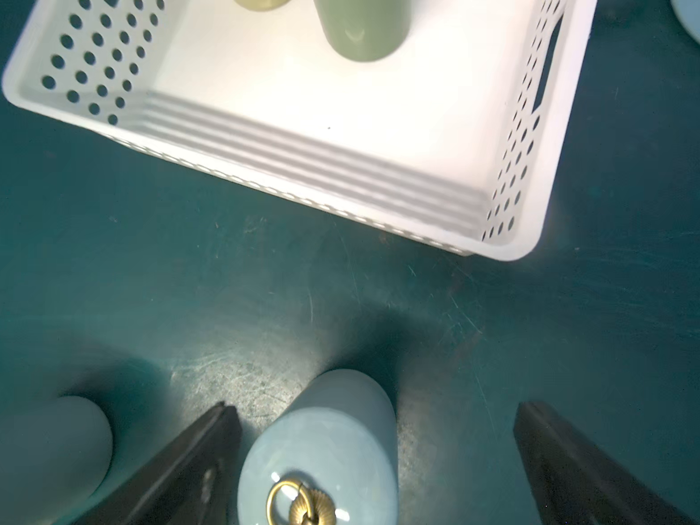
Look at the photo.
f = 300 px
Camera frame question: should the TCP go up or down to point at the basket at [518, 153]? Answer in JSON.
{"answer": "up"}
Tell me whether the jaws would still fall short of the basket at [518, 153] once pushed 200 millimeters along their axis. Answer in JSON.
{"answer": false}
Gripper needs to go left or right to reach the basket at [518, 153]? Answer in JSON.
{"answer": "right"}
